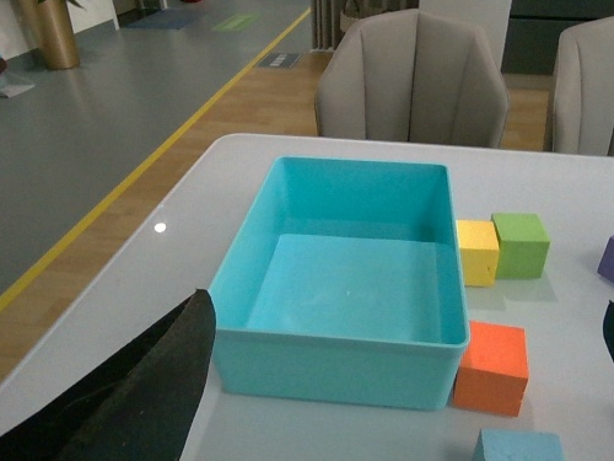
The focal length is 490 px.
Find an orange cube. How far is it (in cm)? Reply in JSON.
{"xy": [491, 379], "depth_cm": 43.0}
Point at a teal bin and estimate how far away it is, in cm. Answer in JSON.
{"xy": [335, 289], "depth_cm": 59.5}
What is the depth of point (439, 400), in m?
0.444
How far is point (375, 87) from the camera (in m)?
1.177
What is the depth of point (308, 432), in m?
0.443
